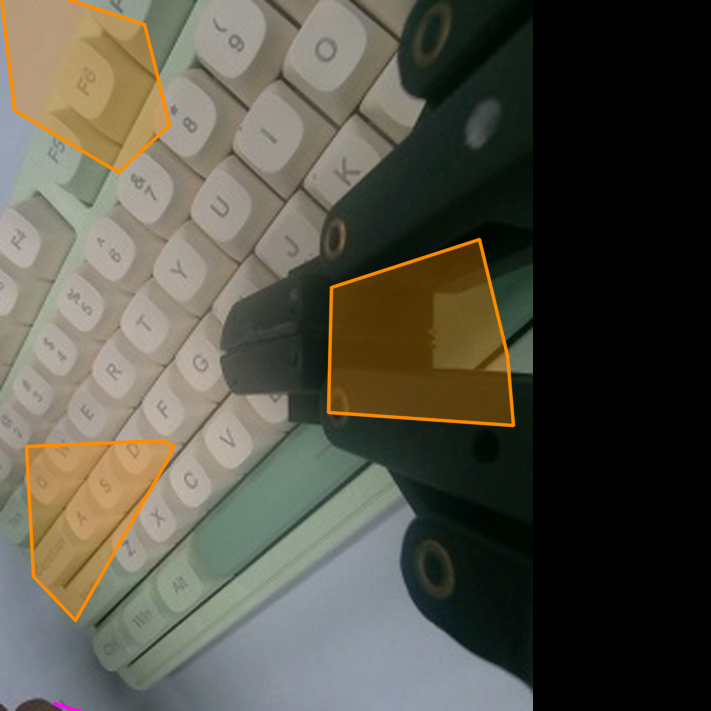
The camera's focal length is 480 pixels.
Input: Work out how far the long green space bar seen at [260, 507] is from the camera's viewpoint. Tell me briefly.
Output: About 12.6 cm from the camera.
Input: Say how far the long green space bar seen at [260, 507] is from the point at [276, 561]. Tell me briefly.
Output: Best guess: 1.8 cm.
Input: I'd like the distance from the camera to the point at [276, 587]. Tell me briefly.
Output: Estimated at 13.7 cm.
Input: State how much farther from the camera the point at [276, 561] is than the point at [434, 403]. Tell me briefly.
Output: Around 7.7 cm, I think.
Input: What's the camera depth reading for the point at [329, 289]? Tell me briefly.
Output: 7.8 cm.
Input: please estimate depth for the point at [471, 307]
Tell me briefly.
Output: 9.3 cm from the camera.
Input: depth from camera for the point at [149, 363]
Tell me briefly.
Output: Approximately 13.5 cm.
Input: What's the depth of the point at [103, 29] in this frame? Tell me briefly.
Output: Looks like 11.8 cm.
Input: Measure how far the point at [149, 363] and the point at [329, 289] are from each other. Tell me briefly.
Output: roughly 7.2 cm
